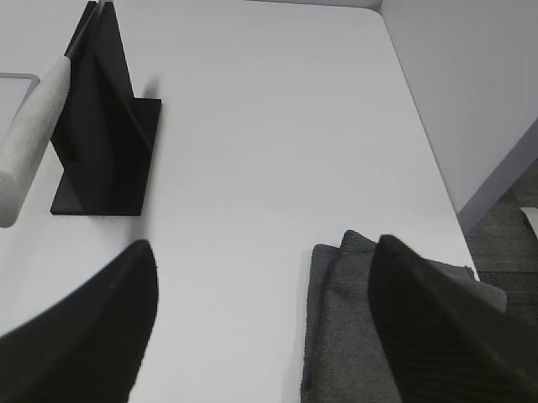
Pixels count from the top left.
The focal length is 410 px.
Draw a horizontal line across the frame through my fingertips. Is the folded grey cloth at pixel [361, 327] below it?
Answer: Yes
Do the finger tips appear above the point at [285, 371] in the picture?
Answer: Yes
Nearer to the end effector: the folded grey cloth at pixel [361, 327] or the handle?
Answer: The handle
